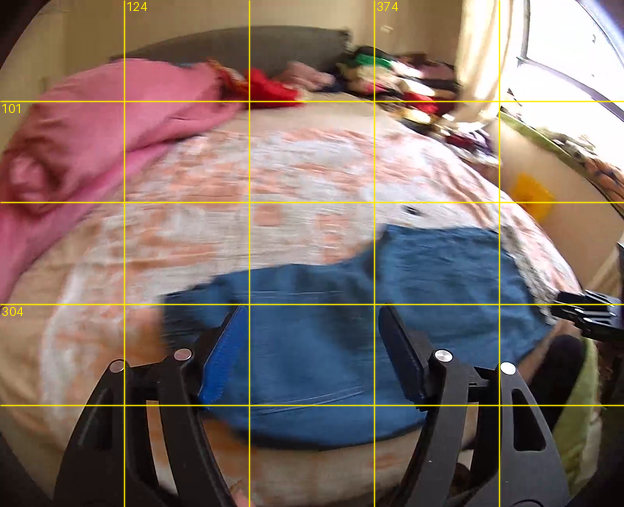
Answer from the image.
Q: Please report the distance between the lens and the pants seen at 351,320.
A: 0.215 metres.
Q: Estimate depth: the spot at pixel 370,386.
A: 0.178 metres.
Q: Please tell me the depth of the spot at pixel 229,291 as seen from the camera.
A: 0.201 metres.
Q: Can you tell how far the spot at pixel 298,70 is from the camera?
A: 1.334 metres.
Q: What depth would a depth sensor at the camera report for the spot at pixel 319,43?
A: 1.447 metres.
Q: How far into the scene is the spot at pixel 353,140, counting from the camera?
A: 0.604 metres.
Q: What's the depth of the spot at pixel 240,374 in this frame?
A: 0.155 metres.
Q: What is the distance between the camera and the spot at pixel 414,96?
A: 1.382 metres.
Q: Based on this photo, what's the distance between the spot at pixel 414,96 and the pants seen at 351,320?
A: 1.817 metres.
